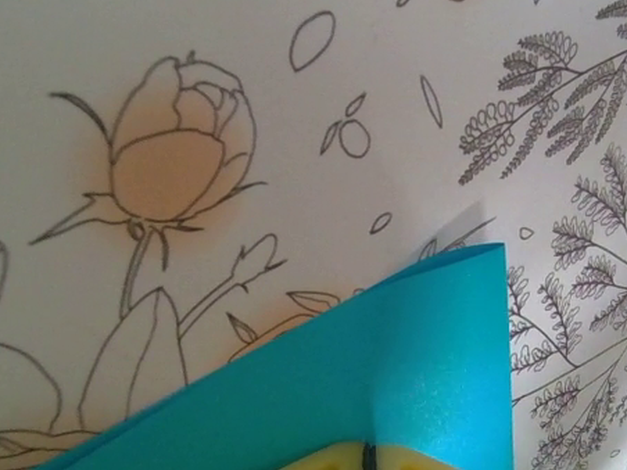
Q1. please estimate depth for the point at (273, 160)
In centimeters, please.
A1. 6.9

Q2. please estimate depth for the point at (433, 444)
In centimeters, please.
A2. 9.8

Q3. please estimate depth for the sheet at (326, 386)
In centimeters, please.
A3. 8.2

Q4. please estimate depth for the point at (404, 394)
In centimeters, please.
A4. 9.1

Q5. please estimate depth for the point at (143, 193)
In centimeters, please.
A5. 6.2

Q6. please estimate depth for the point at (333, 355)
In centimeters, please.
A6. 8.1

